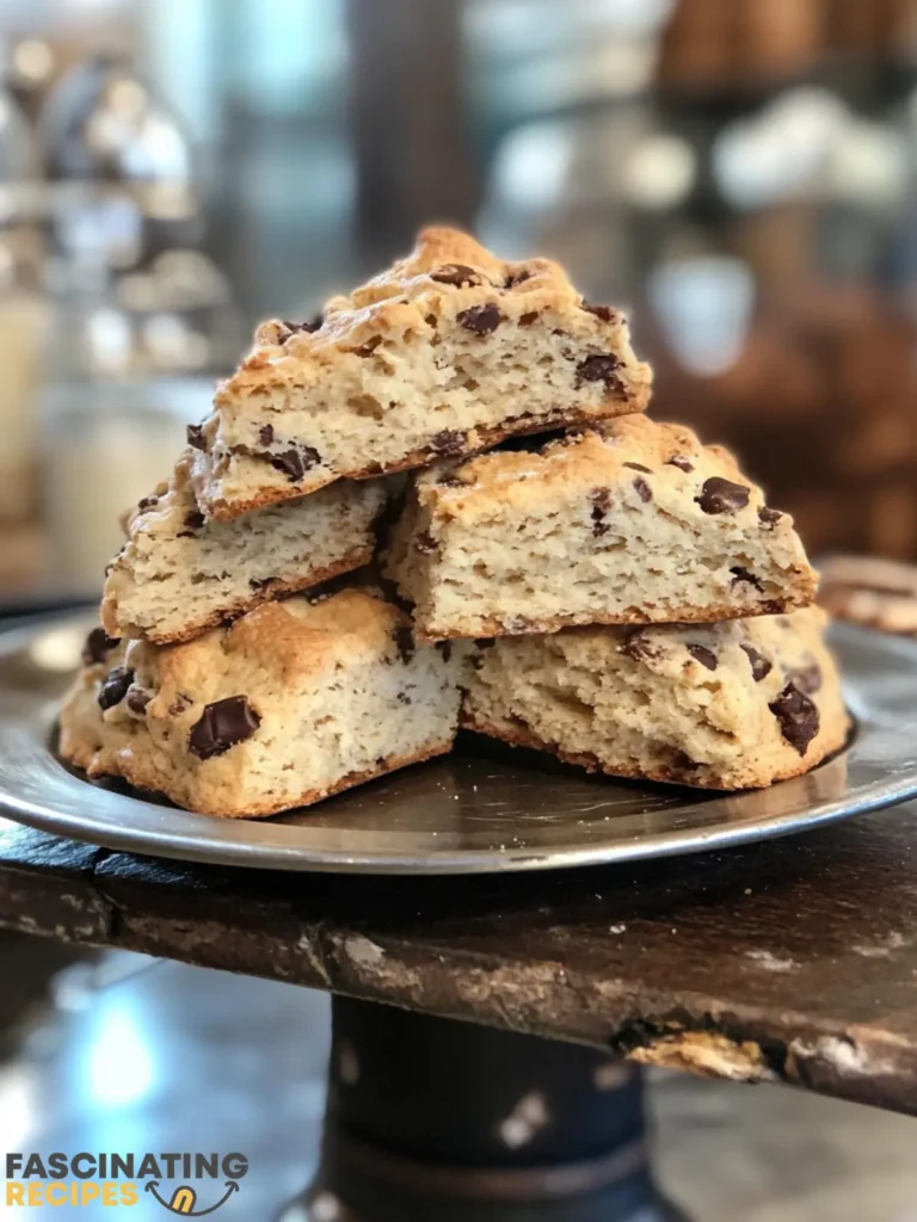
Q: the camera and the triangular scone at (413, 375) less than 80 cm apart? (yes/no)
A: yes
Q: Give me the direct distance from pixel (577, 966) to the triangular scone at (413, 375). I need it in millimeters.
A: 132
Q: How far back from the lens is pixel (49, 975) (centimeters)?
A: 54.3
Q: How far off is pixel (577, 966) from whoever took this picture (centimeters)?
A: 35.1
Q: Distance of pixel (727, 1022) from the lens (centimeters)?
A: 33.8
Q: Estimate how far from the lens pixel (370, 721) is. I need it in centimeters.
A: 41.1
